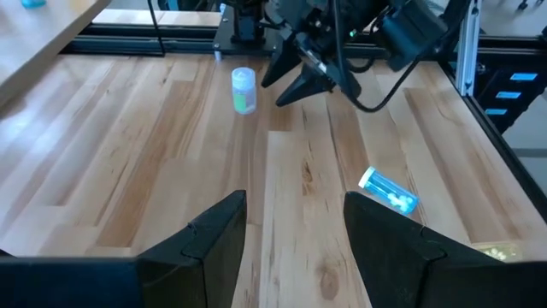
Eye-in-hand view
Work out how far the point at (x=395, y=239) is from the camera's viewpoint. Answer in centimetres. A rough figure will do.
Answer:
About 7 centimetres.
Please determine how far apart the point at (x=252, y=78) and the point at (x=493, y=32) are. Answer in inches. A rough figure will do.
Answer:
They're about 18 inches apart.
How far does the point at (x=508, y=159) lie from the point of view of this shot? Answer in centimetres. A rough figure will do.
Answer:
It's about 36 centimetres away.
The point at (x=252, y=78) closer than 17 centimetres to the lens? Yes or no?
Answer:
no
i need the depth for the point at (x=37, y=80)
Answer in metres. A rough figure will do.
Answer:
About 0.45 metres.
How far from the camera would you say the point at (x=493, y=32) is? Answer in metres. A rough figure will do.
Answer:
It's roughly 0.50 metres from the lens.
